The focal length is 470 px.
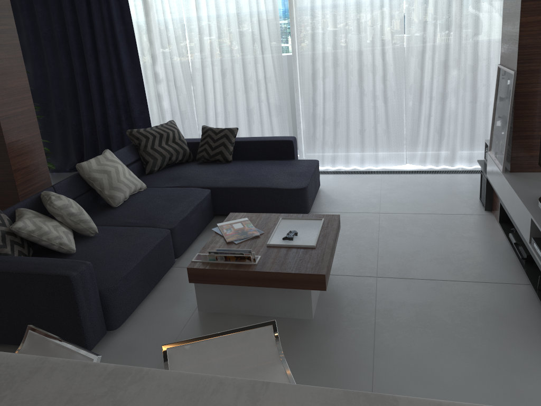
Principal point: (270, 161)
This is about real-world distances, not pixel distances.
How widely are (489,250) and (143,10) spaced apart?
4.31 metres

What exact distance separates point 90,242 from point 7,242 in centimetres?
53

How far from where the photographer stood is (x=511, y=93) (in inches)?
123

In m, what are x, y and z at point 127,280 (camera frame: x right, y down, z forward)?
(-0.85, 0.71, 2.77)

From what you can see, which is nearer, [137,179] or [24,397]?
[24,397]

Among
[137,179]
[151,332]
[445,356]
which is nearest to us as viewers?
[445,356]

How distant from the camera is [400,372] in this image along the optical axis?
222 cm

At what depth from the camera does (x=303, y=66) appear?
508 cm

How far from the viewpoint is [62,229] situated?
3066 mm

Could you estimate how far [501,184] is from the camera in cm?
330

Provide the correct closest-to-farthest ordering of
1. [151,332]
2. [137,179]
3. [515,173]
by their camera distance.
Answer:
[151,332] < [515,173] < [137,179]

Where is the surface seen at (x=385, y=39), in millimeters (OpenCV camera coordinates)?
(1176, -1242, 4777)

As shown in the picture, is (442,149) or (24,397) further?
(442,149)

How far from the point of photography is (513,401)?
6.60 feet

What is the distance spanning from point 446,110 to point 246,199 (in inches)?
92.1

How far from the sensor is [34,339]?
1590 millimetres

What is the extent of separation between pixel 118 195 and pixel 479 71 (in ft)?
12.0

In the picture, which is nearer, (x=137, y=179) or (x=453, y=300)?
(x=453, y=300)

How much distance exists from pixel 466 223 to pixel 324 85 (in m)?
2.13

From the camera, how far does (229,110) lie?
5.48m

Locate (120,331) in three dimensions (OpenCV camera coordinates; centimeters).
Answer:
(-88, 99, 272)

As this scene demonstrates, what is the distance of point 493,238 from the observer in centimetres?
342

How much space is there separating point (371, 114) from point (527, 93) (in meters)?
2.07
